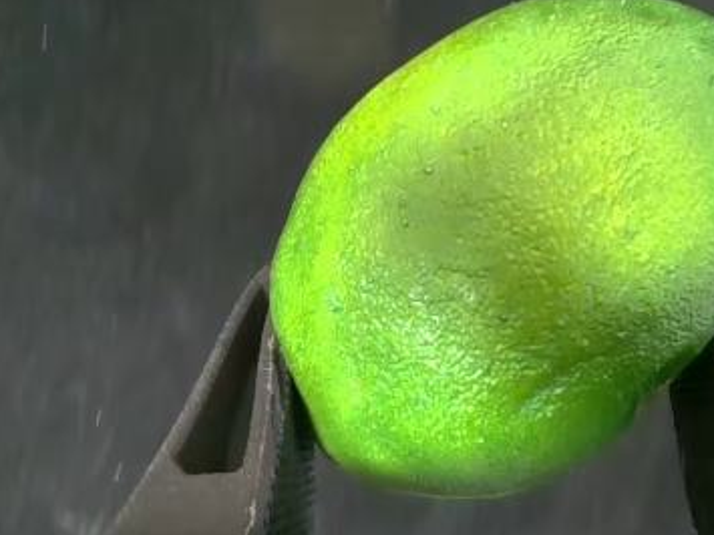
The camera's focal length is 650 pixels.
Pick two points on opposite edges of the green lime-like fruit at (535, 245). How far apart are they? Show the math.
True size ≈ 4.8 cm
Endpoints: (376, 86), (669, 379)
Size in the image = √((669 - 376)² + (379 - 86)²) = 414 px
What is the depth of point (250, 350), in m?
0.088
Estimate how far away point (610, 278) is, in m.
0.067
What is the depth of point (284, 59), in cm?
14.3
